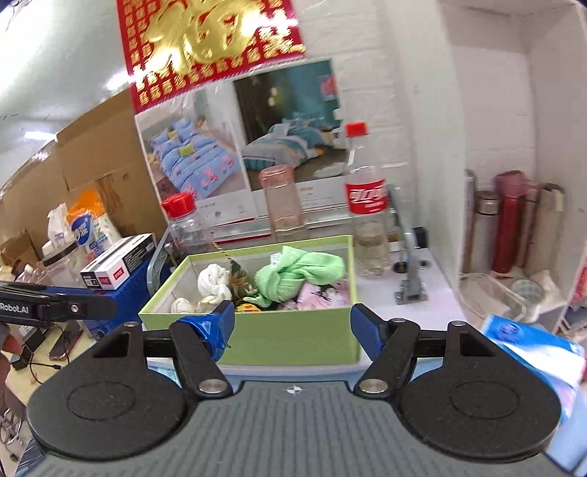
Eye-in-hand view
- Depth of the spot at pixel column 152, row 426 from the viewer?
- About 3.9 cm
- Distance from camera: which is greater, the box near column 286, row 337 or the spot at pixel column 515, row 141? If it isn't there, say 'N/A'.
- The spot at pixel column 515, row 141
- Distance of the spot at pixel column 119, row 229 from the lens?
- About 60.7 cm
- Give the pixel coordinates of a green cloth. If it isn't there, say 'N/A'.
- column 297, row 273
